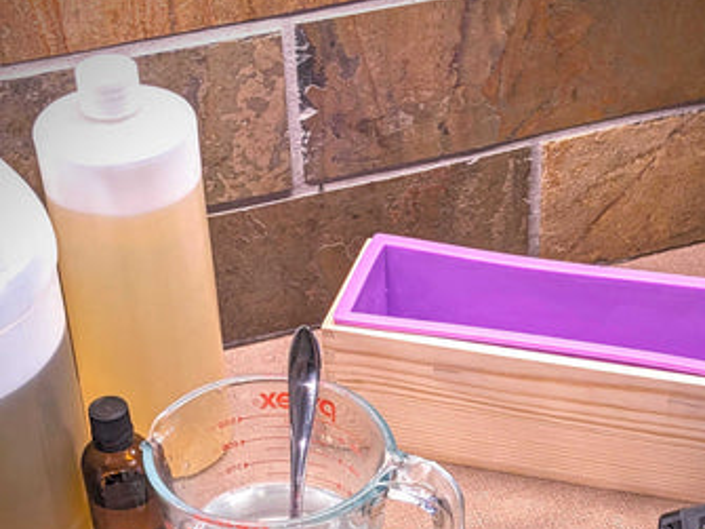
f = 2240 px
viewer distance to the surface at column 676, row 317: 123.3 centimeters.
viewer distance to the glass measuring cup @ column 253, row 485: 116.0 centimeters.
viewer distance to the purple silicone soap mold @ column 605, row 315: 124.2 centimeters.
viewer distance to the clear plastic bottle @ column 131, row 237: 111.4 centimeters.
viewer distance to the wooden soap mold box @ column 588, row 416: 118.3 centimeters.
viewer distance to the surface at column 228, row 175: 124.7 centimeters.
